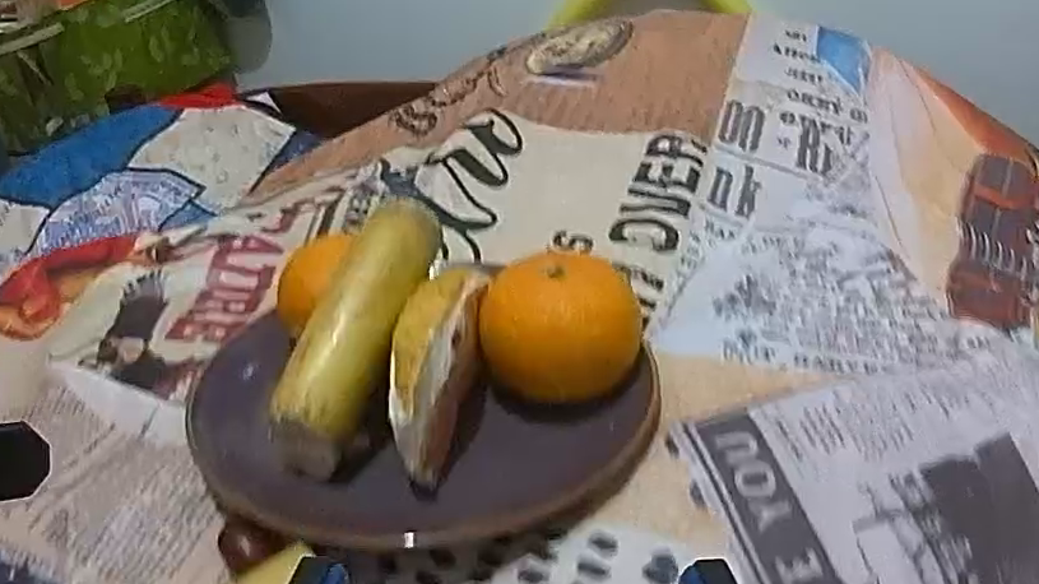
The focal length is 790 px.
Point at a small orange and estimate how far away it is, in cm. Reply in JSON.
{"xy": [562, 323], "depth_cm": 30.0}
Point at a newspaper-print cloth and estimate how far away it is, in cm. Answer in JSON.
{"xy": [937, 438], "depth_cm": 29.5}
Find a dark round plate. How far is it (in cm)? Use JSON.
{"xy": [527, 467], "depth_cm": 29.7}
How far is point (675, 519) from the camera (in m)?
0.272
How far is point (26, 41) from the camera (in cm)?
129.4
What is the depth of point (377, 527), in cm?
26.2
